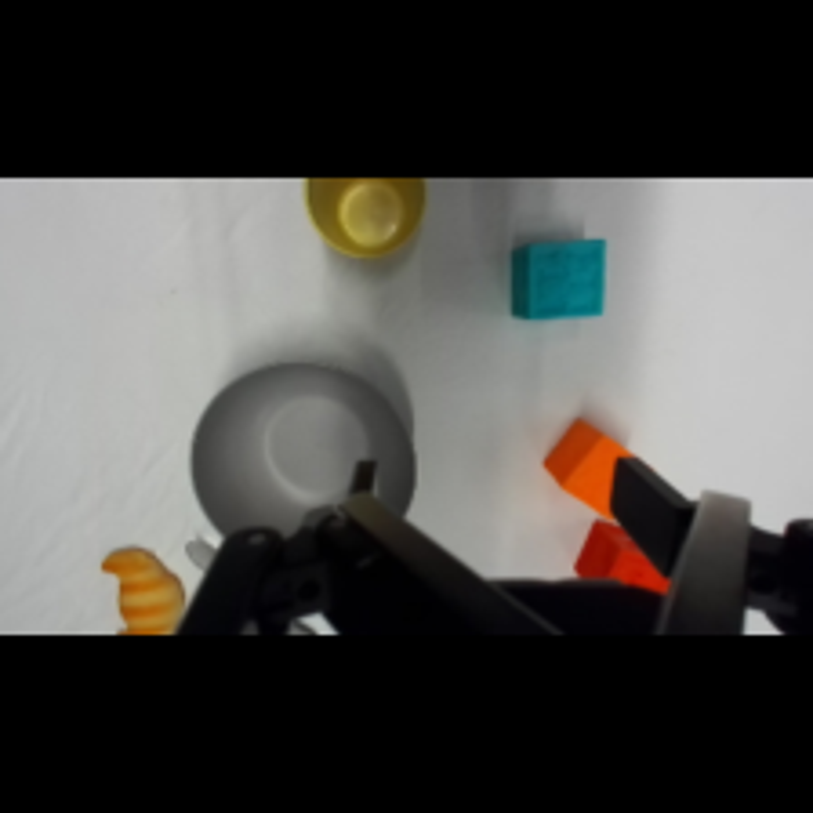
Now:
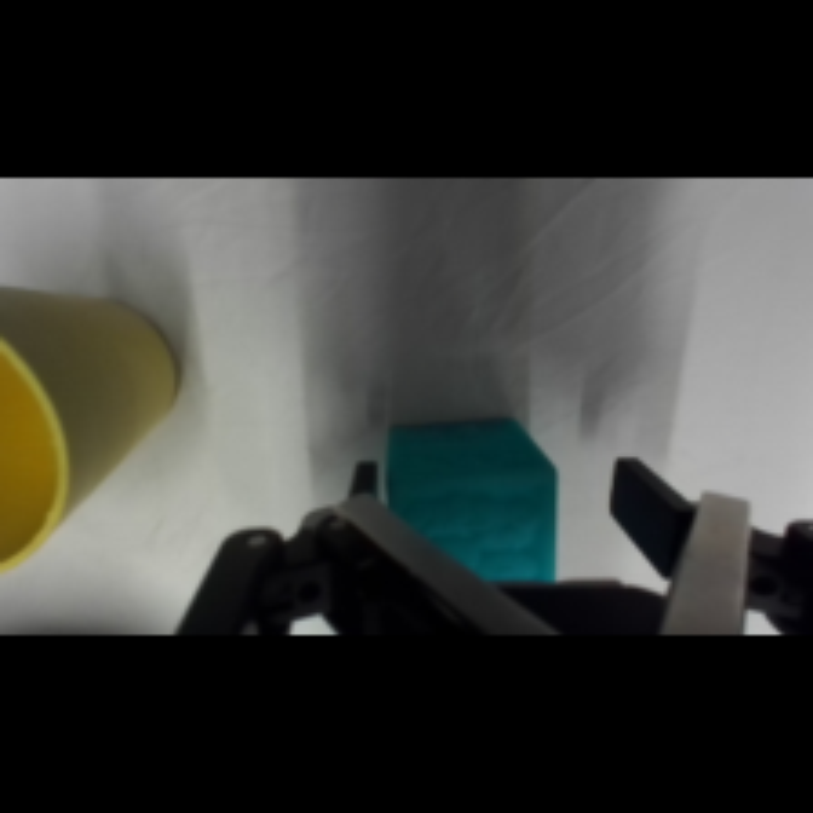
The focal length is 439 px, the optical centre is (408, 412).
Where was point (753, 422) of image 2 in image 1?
[690, 253]
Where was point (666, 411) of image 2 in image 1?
[646, 246]
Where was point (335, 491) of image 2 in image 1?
[477, 288]
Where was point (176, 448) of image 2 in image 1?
[399, 261]
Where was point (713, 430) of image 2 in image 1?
[670, 257]
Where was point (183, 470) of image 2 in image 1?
[401, 274]
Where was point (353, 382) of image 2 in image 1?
[492, 227]
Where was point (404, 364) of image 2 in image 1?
[517, 218]
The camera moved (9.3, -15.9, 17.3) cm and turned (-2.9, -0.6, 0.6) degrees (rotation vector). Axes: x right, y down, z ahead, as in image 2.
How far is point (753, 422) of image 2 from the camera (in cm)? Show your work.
Match in image 1: (690, 253)
Lens distortion: small
Without the rotation = (690, 253) rotated by (2.9, 0.6, -0.6) degrees = (701, 223)
Parallax in y = 223 − 422 = -199 px
Pixels from centre = 223 − 412 = -189 px
Depth = (focal length × move down − pixels from centre × move ahead) ÷ parallax = (439 × (-15.9) − (-189) × 17.3) ÷ (-199) = (-6980.1 − (-3269.7)) ÷ (-199) = -3710.4 ÷ (-199) = 18.6 cm
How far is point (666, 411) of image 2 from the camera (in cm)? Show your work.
Match in image 1: (646, 246)
Lens distortion: small
Without the rotation = (646, 246) rotated by (2.9, 0.6, -0.6) degrees = (655, 216)
Parallax in y = 216 − 411 = -195 px
Pixels from centre = 216 − 412 = -196 px
Depth = (focal length × move down − pixels from centre × move ahead) ÷ parallax = (439 × (-15.9) − (-196) × 17.3) ÷ (-195) = (-6980.1 − (-3390.8)) ÷ (-195) = -3589.3 ÷ (-195) = 18.4 cm
